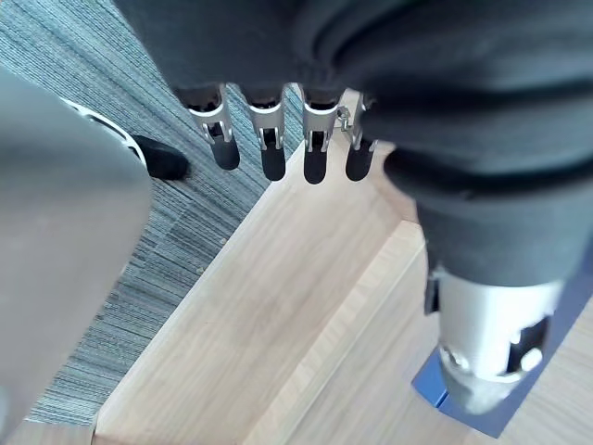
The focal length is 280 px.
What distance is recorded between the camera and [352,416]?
0.961 ft

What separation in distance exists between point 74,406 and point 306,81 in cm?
85.2

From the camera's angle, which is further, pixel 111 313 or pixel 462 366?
pixel 111 313

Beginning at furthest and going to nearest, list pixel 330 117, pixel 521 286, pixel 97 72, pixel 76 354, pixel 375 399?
pixel 76 354 → pixel 97 72 → pixel 375 399 → pixel 330 117 → pixel 521 286

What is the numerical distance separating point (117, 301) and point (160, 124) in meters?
0.376

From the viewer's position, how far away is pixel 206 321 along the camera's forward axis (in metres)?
0.618

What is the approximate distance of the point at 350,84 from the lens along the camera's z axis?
55 millimetres

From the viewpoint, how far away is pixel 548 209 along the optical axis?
39 millimetres

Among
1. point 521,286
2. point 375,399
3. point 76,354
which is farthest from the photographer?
point 76,354

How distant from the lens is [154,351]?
616 millimetres

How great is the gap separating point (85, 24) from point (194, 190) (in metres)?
0.318

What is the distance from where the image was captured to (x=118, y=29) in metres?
0.479

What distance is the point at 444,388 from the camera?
31.7cm

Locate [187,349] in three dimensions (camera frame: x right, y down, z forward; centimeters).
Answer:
(-25.8, 26.2, 61.6)

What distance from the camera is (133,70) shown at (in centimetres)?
50.4

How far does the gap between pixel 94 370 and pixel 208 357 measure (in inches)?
9.38

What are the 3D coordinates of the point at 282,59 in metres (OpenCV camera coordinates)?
(-0.005, -0.035, 0.058)

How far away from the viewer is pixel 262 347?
0.703m

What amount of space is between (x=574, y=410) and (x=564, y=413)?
0.013 m

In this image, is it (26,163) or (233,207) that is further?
(233,207)

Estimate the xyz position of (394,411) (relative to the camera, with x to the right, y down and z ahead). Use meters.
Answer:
(0.103, 0.208, 0.324)

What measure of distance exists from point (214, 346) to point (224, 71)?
0.680 meters
